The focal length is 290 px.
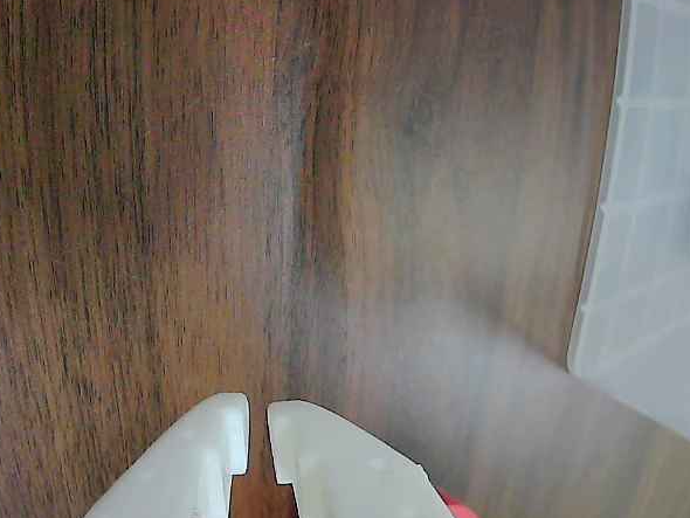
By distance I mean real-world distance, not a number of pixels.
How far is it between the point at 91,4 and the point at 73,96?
0.112 feet

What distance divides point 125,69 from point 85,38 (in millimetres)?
15

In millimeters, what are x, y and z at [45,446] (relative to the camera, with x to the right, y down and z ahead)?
(-135, 84, 119)

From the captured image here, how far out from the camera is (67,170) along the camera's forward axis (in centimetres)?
10.6

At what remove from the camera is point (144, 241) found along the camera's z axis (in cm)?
12.1

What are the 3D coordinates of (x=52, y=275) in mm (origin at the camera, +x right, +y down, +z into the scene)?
(-119, 7, 109)

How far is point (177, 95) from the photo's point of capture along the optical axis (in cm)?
11.7

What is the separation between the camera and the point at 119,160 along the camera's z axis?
11.2 centimetres

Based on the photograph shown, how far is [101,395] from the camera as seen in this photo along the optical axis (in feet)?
0.410

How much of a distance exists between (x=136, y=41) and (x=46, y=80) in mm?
35

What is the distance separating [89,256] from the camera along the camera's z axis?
11.4 cm

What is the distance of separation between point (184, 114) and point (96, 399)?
0.440ft

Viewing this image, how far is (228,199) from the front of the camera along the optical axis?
0.435 feet

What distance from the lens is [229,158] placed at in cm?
12.9

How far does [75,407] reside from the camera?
0.121 metres

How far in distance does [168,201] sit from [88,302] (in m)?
0.055

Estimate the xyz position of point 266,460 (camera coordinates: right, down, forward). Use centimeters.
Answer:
(-4.8, 12.1, 16.9)

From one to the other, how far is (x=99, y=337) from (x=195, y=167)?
8.6 centimetres
